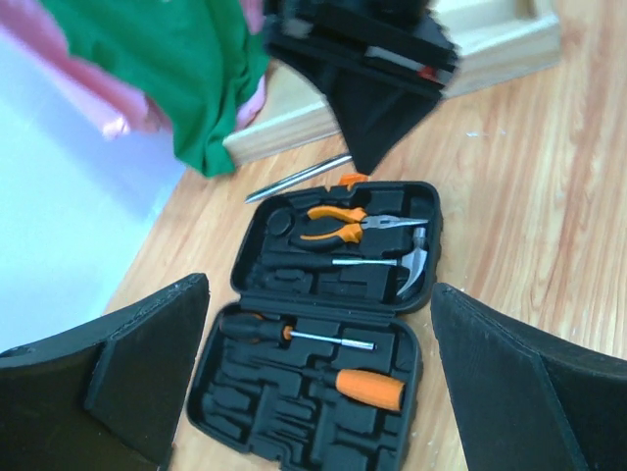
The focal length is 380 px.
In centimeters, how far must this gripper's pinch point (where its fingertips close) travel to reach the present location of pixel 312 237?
30.1

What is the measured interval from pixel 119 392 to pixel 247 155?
0.571 metres

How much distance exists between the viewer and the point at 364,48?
179 millimetres

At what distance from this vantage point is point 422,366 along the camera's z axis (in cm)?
33.5

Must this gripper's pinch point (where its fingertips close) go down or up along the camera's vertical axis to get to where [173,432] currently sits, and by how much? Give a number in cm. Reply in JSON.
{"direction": "down", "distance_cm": 4.1}

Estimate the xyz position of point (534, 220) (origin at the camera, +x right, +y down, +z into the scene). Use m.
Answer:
(0.203, -0.018, 0.358)

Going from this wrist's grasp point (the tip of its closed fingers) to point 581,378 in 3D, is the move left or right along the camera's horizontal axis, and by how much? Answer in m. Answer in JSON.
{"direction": "right", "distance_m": 0.044}

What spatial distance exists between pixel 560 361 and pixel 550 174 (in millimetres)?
359

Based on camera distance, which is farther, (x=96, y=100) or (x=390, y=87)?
(x=96, y=100)

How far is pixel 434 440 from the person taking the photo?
315 millimetres

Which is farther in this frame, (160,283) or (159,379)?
(160,283)

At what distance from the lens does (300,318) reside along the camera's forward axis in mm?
410

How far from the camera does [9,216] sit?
1.811ft

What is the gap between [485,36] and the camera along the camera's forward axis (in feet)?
1.630

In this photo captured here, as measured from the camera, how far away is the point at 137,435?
3.70 inches

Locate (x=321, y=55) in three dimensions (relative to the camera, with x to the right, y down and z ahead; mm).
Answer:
(1, -85, 177)

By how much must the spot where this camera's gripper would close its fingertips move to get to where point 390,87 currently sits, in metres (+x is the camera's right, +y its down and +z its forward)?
(0.039, -0.100, 0.057)

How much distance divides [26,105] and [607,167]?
0.731 m

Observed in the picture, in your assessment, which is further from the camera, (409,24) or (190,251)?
(190,251)

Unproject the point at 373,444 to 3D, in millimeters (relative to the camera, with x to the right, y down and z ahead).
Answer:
(46, 173, 321)

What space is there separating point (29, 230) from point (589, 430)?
2.318 ft

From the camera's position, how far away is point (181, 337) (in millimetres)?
122

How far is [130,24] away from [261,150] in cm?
23.7

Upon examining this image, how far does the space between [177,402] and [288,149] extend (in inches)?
20.40

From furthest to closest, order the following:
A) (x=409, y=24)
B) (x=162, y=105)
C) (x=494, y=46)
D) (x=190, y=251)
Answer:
(x=190, y=251), (x=162, y=105), (x=494, y=46), (x=409, y=24)

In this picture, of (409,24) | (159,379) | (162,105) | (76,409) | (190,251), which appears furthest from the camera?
(190,251)

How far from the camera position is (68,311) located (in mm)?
632
